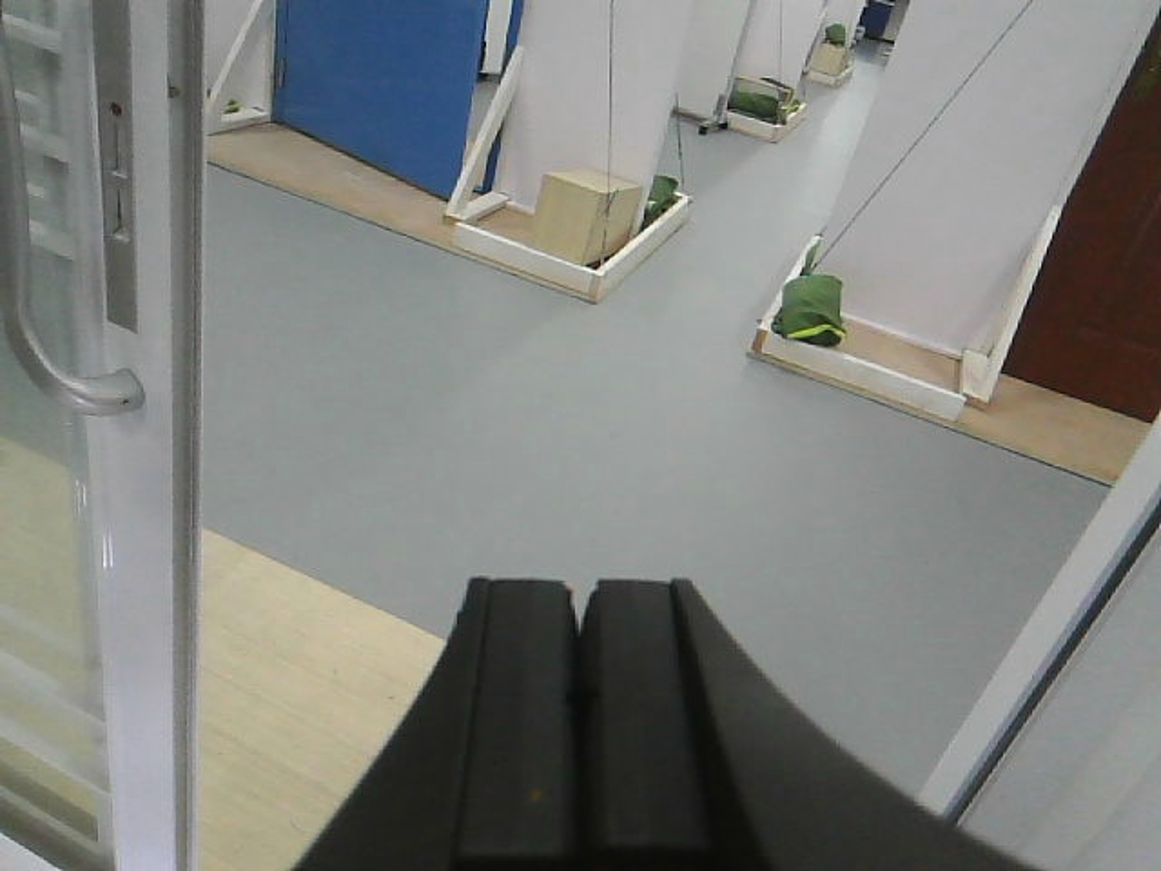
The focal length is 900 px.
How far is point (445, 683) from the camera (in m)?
0.090
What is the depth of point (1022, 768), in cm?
47.9
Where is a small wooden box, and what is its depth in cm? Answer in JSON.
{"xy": [574, 231], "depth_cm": 290.9}
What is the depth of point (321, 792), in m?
1.234
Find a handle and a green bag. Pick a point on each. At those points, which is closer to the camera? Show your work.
Handle: at (102, 394), depth ~ 60.4 cm
Green bag: at (808, 316), depth ~ 274.5 cm
Compare the depths: 60.4 < 274.5
Answer: handle
